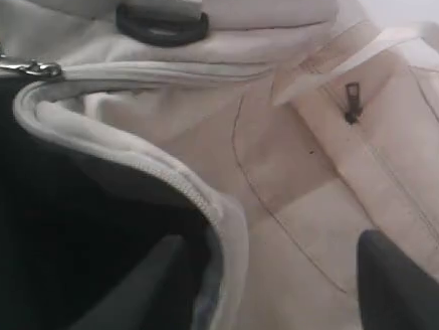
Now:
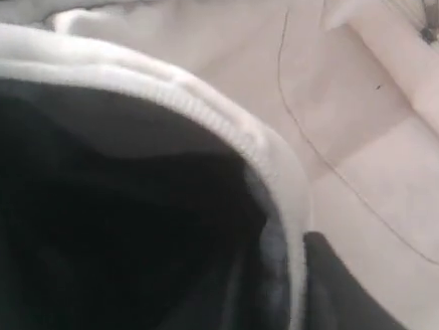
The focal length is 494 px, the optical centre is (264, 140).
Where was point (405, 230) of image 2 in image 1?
[324, 267]
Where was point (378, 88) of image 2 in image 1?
[311, 153]
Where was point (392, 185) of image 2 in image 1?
[317, 231]
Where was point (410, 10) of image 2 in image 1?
[339, 97]
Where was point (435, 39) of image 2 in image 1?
[356, 121]
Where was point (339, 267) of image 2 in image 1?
on the gripper
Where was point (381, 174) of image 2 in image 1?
[309, 222]
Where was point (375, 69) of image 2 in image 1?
[310, 139]
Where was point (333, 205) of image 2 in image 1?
[269, 244]
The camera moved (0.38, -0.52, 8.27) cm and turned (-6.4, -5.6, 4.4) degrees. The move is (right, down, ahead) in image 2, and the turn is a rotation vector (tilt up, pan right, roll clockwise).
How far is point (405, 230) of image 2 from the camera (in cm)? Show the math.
In image 1: (324, 267)
Lens distortion: small
Without the rotation = (324, 267) rotated by (6.4, 5.6, -4.4) degrees = (379, 205)
Parallax in x = 379 - 405 = -26 px
Pixels from centre = 379 - 264 = 115 px
Depth = (focal length * move right - pixels from centre * move ahead) / parallax = (494 * 0.38 - 115 * 8.27) / (-26) = (187.72 - 951.05) / (-26) = -763.33 / (-26) = 29.4 cm
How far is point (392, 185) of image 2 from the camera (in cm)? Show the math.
In image 1: (317, 231)
Lens distortion: small
Without the rotation = (317, 231) rotated by (6.4, 5.6, -4.4) degrees = (370, 170)
Parallax in x = 370 - 392 = -22 px
Pixels from centre = 370 - 264 = 106 px
Depth = (focal length * move right - pixels from centre * move ahead) / parallax = (494 * 0.38 - 106 * 8.27) / (-22) = (187.72 - 876.62) / (-22) = -688.9 / (-22) = 31.3 cm
